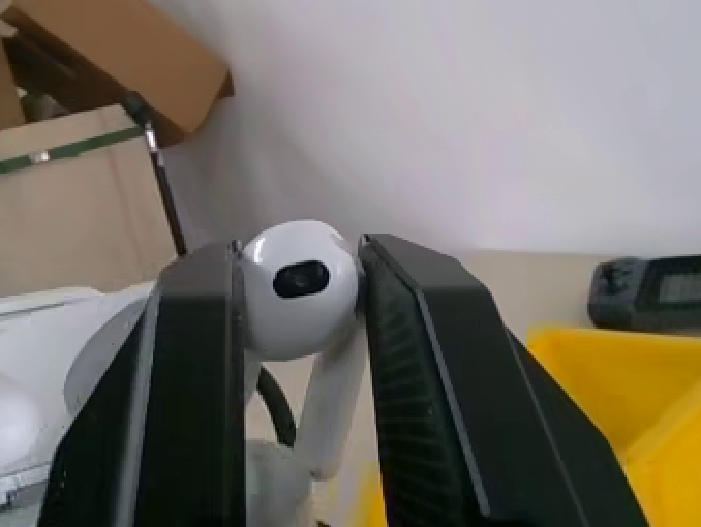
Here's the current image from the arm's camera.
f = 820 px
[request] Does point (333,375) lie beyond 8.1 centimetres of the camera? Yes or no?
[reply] Yes
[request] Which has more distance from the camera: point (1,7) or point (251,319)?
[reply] Point (1,7)
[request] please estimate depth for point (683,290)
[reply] Around 66.6 centimetres
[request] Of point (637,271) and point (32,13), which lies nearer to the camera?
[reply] Point (637,271)
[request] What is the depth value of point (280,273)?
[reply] Around 9.6 centimetres
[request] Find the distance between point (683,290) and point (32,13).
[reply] Around 83.3 centimetres
